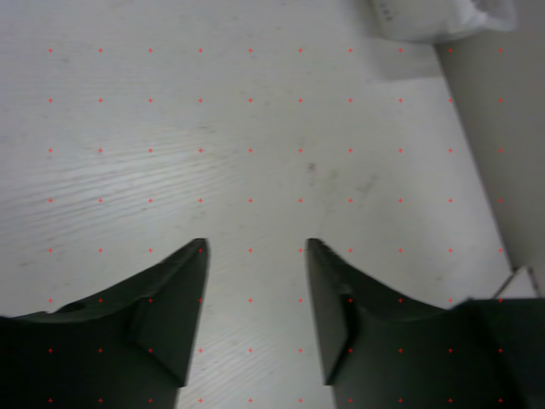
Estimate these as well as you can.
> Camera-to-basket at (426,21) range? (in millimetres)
Roughly 412 millimetres.
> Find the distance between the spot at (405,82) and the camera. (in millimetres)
It's 480 millimetres away.
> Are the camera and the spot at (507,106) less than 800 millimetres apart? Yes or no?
yes
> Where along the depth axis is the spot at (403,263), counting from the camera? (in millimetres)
Maybe 392 millimetres.
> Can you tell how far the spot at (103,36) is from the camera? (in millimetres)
Estimated at 239 millimetres.
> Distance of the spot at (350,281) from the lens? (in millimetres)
It's roughly 91 millimetres from the lens.
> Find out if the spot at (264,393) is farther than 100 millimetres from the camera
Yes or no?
yes
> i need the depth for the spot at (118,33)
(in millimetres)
Approximately 246 millimetres.
